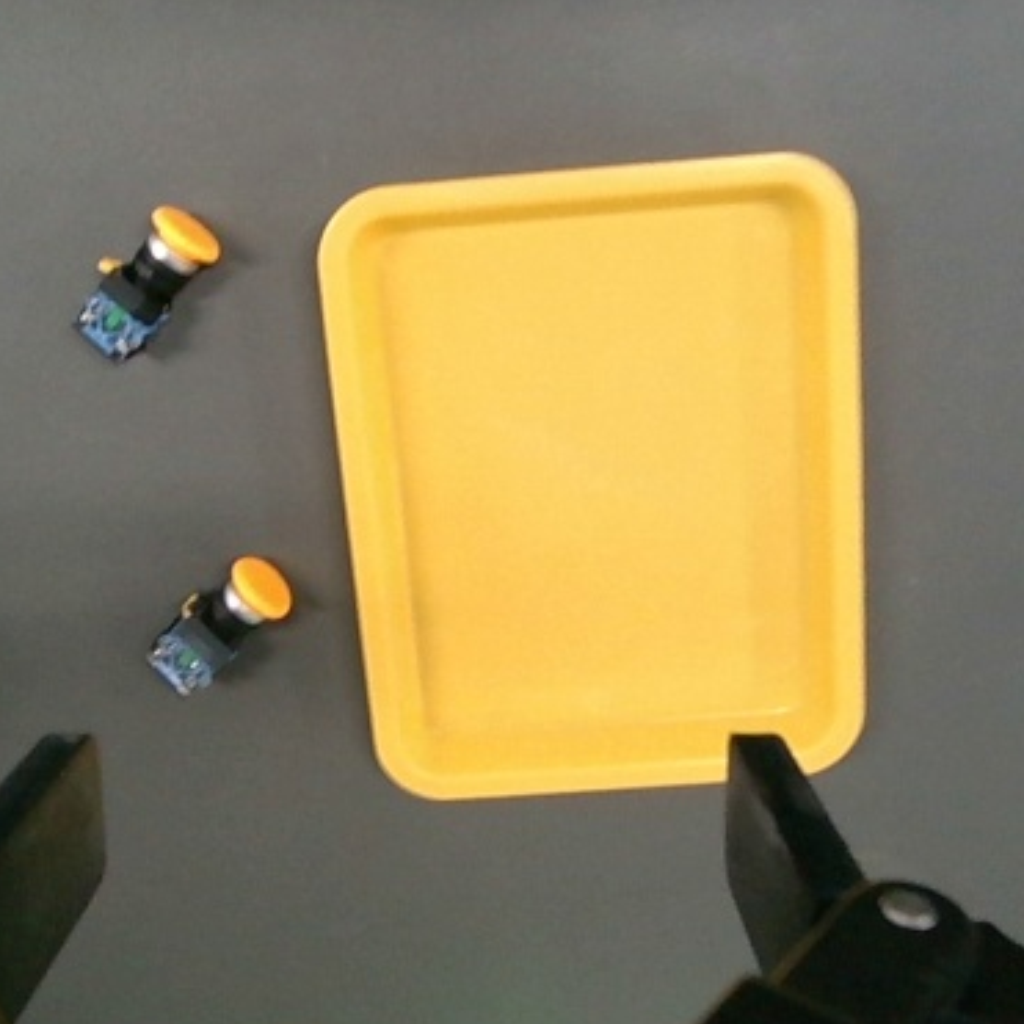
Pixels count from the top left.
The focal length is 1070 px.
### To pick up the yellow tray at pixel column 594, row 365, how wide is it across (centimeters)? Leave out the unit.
26.7

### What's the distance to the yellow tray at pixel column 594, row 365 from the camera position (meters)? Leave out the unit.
0.568

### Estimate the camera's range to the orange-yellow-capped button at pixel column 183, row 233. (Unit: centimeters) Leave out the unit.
53.9

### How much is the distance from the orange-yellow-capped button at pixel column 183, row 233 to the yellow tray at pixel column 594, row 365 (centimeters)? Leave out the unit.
22.3

